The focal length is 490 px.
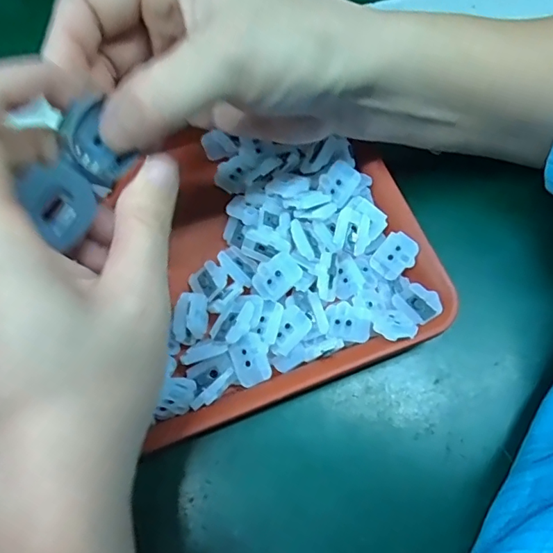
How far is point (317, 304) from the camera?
0.730ft

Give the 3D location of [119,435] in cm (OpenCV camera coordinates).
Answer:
(-4.6, 4.6, 14.2)

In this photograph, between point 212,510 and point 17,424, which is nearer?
point 17,424

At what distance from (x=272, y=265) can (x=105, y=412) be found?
0.103 m

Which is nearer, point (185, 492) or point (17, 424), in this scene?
point (17, 424)

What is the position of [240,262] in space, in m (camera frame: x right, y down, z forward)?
(-0.017, -0.006, 0.231)

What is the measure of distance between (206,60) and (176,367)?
0.123 m

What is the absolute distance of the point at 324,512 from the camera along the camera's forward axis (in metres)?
0.220

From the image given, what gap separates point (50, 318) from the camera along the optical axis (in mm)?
135

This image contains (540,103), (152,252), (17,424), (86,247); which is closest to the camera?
(17,424)

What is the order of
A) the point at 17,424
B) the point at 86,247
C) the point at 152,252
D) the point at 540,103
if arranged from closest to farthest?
the point at 17,424 < the point at 152,252 < the point at 86,247 < the point at 540,103

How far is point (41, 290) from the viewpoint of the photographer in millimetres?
135

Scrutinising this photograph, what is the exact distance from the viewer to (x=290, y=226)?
0.229 m

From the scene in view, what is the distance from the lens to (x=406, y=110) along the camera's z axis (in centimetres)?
20.1

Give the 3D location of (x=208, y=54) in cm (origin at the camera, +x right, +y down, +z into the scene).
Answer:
(-2.1, -6.9, 15.3)

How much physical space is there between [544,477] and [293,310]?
0.377 ft

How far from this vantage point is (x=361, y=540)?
21.4 cm

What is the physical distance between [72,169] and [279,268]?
9.3 centimetres

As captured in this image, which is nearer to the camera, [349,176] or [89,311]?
[89,311]

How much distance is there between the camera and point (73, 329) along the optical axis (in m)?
0.136

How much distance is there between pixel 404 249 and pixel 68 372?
155 millimetres

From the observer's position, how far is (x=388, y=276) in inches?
9.12

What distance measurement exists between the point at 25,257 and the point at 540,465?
7.61 inches
